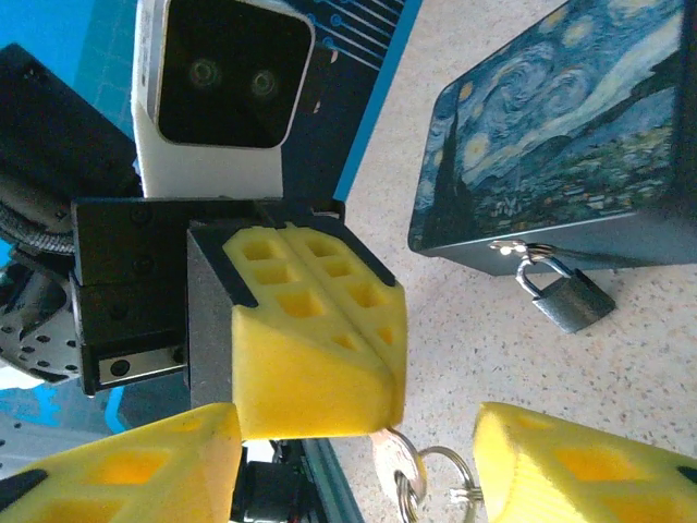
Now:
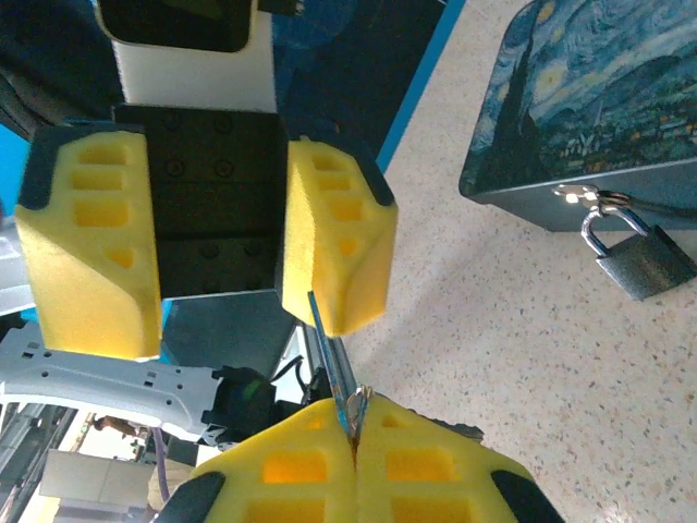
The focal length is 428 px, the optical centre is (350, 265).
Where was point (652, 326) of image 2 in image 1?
[586, 355]
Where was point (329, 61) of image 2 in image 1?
hidden
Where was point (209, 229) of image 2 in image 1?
moved
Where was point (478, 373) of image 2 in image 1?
[443, 412]
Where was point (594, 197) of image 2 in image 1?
[523, 249]
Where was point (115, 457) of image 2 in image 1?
out of view
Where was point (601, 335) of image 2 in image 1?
[546, 367]
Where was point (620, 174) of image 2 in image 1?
[542, 231]
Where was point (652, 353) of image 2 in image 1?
[589, 379]
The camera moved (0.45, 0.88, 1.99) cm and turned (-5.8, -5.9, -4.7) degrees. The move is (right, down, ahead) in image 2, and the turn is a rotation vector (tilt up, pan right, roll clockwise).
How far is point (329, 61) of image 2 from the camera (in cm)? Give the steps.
Match in image 1: hidden, so can't triangulate
Estimated depth: about 65.3 cm
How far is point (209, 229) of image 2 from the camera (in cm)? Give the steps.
Match in image 1: it moved, so can't triangulate
Estimated depth: about 15.4 cm
